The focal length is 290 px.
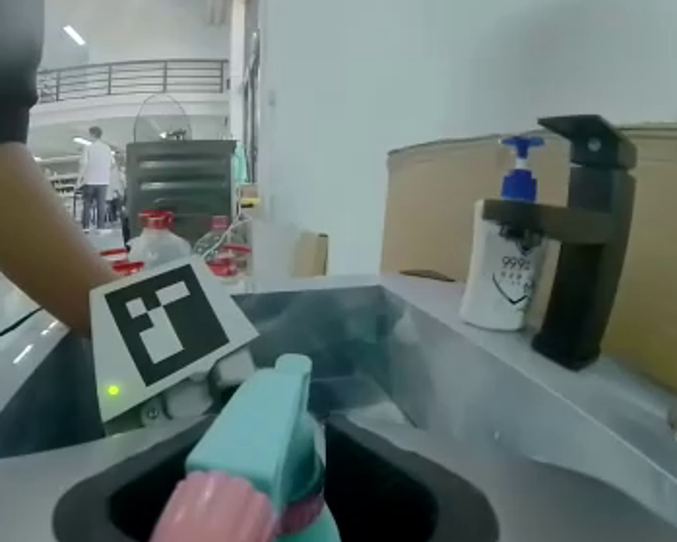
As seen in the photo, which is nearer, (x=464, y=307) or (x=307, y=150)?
(x=464, y=307)

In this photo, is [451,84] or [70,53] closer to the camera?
[451,84]

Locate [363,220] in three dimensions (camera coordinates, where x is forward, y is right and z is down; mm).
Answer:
(796, 69, -136)

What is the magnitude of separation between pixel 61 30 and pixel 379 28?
6.095 meters

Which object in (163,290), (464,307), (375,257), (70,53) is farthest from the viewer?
(70,53)

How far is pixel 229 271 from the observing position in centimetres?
87.1

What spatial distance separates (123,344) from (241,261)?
86.3 centimetres

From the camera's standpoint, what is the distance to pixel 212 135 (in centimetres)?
485.8

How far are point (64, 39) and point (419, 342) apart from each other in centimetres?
649.4

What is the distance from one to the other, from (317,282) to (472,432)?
0.791ft

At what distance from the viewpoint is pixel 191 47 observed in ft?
13.390

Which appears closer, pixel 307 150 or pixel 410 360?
pixel 410 360

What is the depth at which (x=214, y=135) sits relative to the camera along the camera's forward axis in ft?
15.978

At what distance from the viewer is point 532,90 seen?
324 millimetres

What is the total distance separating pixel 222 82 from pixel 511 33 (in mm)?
5829

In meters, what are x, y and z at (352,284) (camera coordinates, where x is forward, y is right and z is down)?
(0.378, 0.018, 0.017)

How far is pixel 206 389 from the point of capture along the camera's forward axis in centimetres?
14.5

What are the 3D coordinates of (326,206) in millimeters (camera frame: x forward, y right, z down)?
(1037, -38, -228)

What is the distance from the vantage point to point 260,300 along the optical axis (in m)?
0.332

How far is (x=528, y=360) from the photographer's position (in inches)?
8.65

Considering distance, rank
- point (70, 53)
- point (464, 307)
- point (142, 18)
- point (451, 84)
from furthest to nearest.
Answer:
point (142, 18), point (70, 53), point (451, 84), point (464, 307)

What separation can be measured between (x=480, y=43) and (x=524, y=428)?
496mm

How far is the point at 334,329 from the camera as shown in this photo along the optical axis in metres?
0.375
